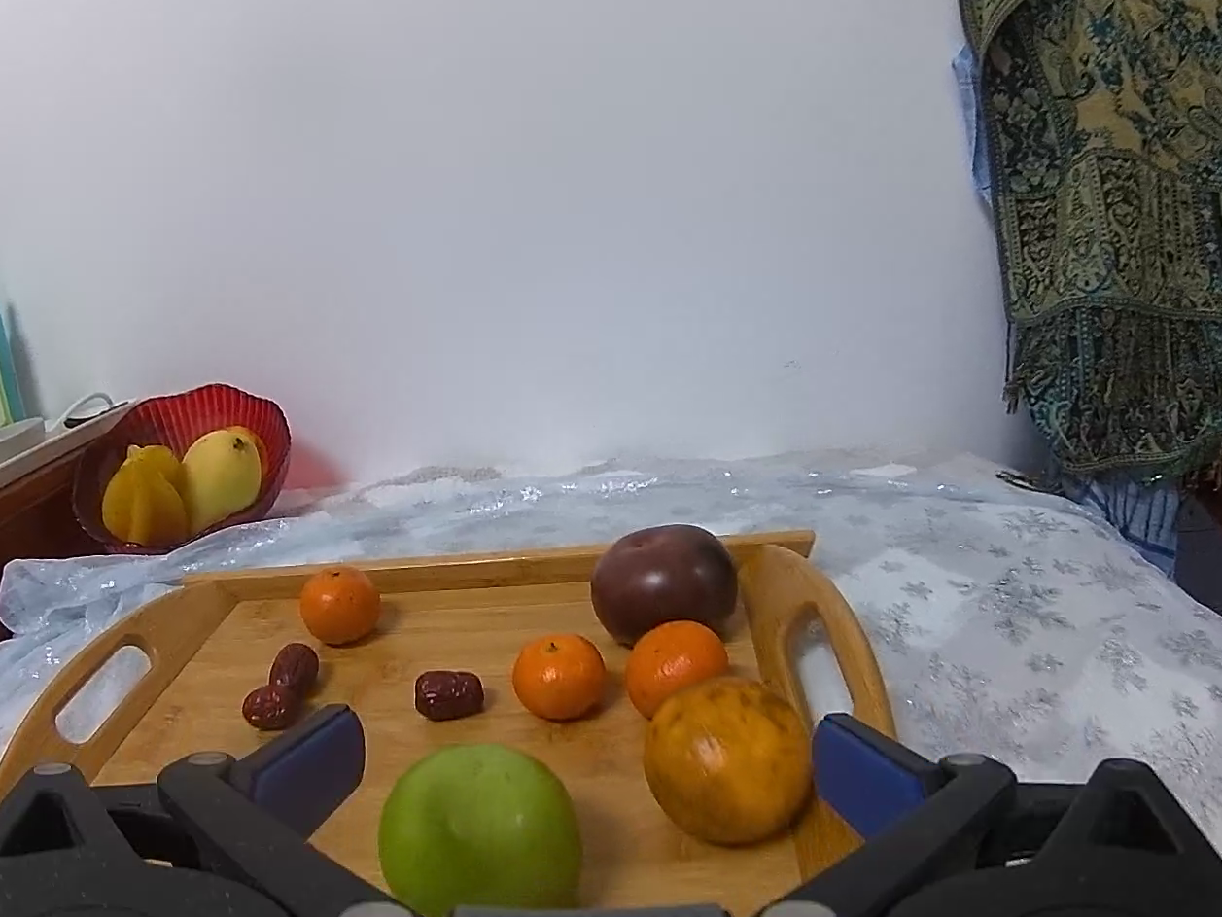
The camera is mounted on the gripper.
to get centred horizontally in the frame, the red bowl at pixel x=174, y=420 needs to go right.
Along the image's vertical axis, the tangerine at pixel x=558, y=675 is displaced from the red bowl at pixel x=174, y=420 in this direction: down.
versus the tangerine at pixel x=558, y=675, the red bowl at pixel x=174, y=420 in camera depth: farther
the depth move for the wooden tray at pixel x=212, y=636 to reach the red bowl at pixel x=174, y=420, relative to the camera, is farther
